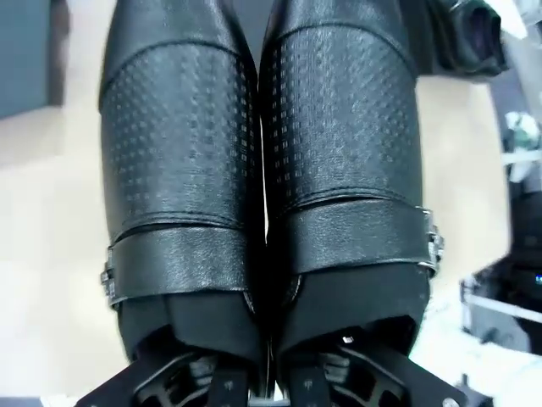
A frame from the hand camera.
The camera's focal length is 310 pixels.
Question: What distance is the spot at [231, 253] from the camera at?
Answer: 0.098 m

Question: Is the distance from the camera to the spot at [174, 106] smaller than the distance from the camera to the spot at [35, 358]?
Answer: yes

Question: What depth would a depth sensor at the camera report for the spot at [212, 60]?
Answer: 0.103 m

Question: Of the two, the spot at [453, 260] and the spot at [135, 58], which one is farther back?
Answer: the spot at [453, 260]

Question: The spot at [287, 343] — depth?
Answer: 0.095 m

